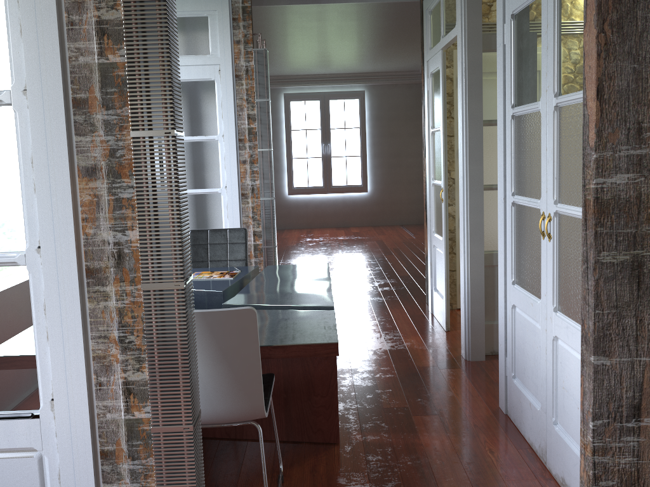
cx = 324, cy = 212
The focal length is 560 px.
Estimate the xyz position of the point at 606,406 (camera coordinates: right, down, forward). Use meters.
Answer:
(0.73, 0.51, 1.46)

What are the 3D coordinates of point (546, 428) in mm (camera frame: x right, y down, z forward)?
(974, 953, 2469)

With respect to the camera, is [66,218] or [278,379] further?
[278,379]

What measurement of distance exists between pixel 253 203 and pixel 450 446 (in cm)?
255

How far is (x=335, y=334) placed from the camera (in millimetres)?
2380

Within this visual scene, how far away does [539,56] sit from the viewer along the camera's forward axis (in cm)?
243

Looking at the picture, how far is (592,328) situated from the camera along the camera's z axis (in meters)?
1.44

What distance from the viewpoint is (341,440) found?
2.80 meters

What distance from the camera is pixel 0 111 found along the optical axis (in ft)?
4.89

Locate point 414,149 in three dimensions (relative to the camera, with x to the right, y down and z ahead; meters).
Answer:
(1.78, -1.23, 11.14)

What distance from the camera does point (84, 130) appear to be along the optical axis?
4.79 ft

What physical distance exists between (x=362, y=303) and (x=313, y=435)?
104 inches

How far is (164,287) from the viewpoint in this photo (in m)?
1.48

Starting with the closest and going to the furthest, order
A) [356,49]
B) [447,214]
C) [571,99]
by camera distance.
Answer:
[571,99] < [447,214] < [356,49]

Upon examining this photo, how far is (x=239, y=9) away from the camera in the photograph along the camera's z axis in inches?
176

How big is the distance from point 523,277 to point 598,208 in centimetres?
139

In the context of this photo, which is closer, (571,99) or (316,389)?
(571,99)

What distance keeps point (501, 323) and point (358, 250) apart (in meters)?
5.38

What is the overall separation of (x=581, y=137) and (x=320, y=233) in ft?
27.6

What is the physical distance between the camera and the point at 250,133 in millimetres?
4561

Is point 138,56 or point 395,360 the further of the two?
point 395,360

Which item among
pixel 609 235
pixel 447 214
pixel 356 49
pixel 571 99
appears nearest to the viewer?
pixel 609 235

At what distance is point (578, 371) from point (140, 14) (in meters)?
1.97
